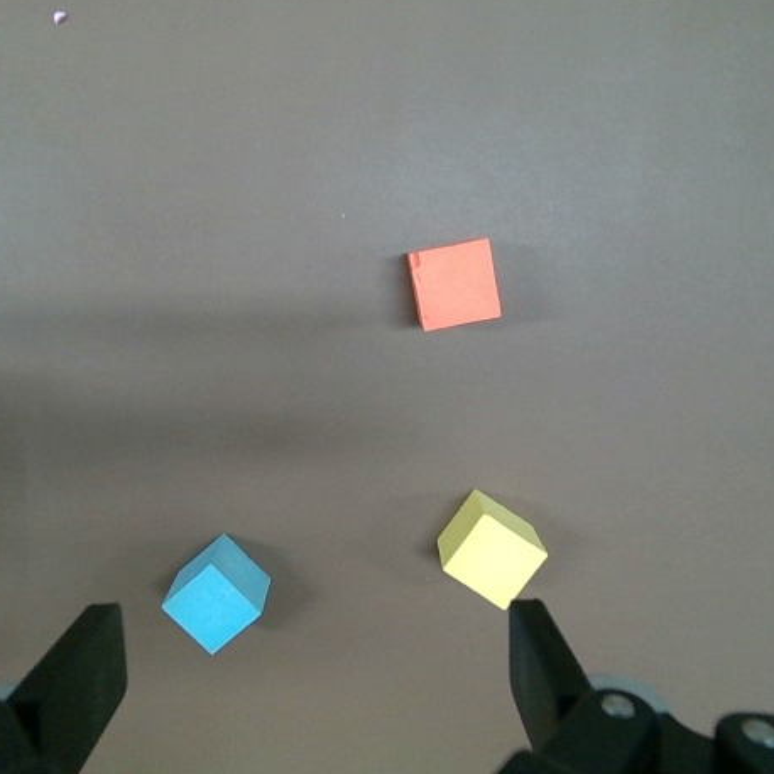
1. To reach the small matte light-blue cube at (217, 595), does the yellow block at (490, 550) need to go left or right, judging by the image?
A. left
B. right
A
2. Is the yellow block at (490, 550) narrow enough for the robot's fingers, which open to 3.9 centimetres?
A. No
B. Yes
A
